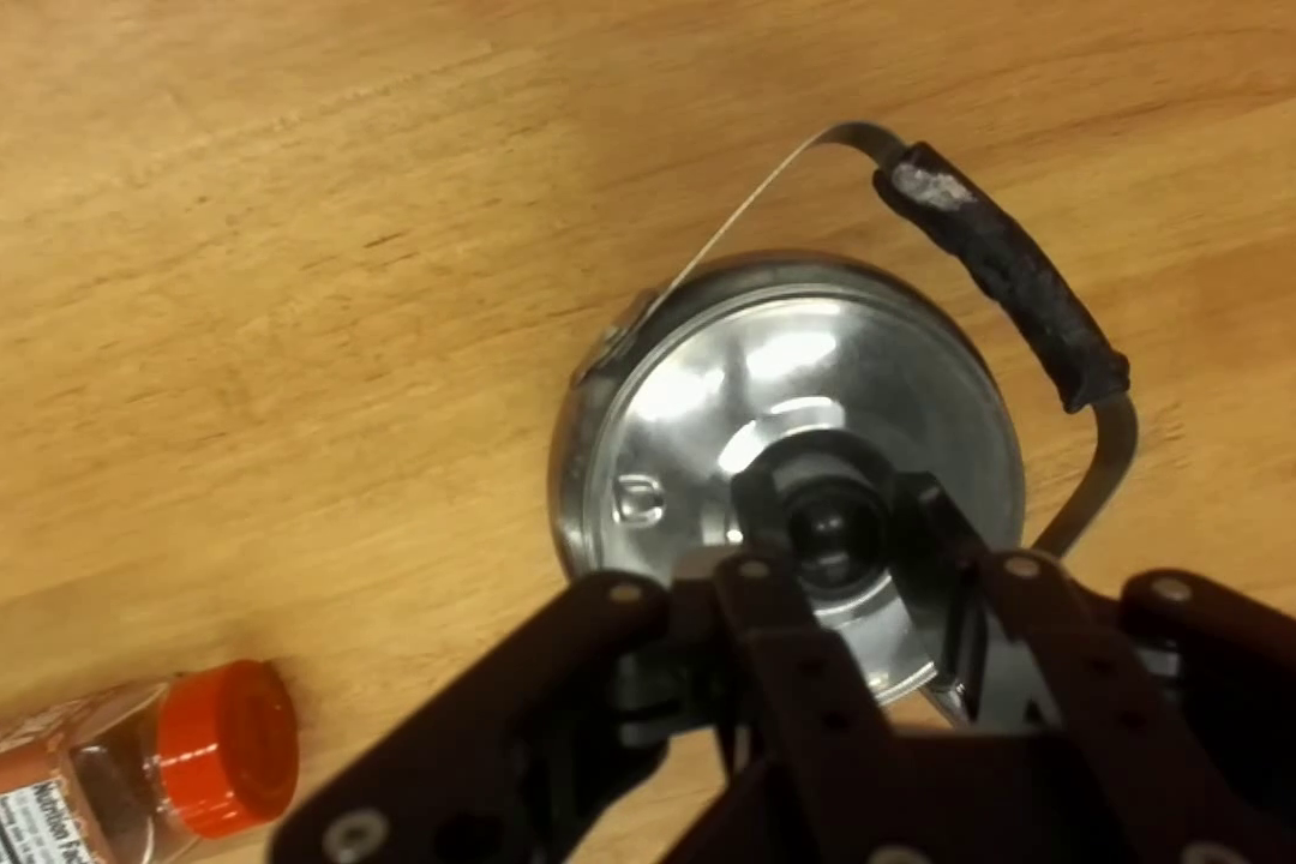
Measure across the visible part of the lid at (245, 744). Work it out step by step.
Real span: about 4.1 cm
Opposite edges: (159, 768), (297, 730)
Apparent span = sqrt((297 - 159)^2 + (768 - 730)^2) = 143 px
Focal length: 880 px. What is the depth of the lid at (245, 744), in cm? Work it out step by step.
Depth = focal length * real span / apparent span = 880 * 4.1 / 143 = 25.2 cm
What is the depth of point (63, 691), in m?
0.258
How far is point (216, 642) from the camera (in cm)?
26.1
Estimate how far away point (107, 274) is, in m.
0.240
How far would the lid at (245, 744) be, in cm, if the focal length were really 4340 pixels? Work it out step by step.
Depth = focal length * real span / apparent span = 4340 * 4.1 / 143 = 124.4 cm
